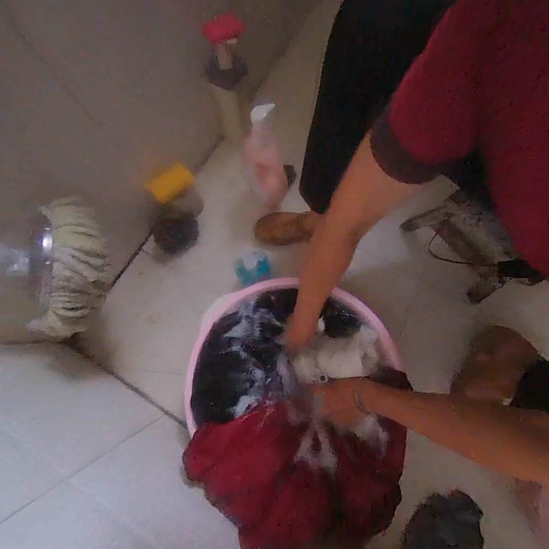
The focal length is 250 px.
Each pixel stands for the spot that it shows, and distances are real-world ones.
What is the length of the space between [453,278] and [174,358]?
727 millimetres

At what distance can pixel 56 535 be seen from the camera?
252 millimetres

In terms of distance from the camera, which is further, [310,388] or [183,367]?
[183,367]

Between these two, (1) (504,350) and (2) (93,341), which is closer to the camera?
(1) (504,350)

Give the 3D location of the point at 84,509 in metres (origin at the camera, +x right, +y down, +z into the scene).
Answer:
(-0.223, 0.275, 0.289)

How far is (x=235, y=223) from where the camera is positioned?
72.4 cm

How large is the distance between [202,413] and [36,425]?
0.782 ft

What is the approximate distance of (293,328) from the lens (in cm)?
50.4

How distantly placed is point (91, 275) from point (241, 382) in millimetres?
298

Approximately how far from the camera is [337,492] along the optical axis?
15.67 inches

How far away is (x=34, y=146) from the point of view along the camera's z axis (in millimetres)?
558

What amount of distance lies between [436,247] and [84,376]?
0.860 m

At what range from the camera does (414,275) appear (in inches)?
25.73

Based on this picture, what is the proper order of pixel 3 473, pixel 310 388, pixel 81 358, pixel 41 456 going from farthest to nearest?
pixel 81 358 > pixel 310 388 > pixel 41 456 > pixel 3 473

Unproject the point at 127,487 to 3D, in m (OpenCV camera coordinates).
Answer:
(-0.208, 0.301, 0.348)

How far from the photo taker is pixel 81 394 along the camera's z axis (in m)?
0.489

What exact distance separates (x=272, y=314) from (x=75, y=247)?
0.338 metres

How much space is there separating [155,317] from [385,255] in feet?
2.060

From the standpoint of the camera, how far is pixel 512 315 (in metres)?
0.541

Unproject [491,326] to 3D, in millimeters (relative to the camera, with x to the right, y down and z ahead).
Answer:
(492, 118, 559)

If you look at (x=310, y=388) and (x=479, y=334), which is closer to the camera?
(x=310, y=388)

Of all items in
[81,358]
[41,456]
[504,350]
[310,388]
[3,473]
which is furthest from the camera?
[81,358]

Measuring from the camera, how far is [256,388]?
442mm
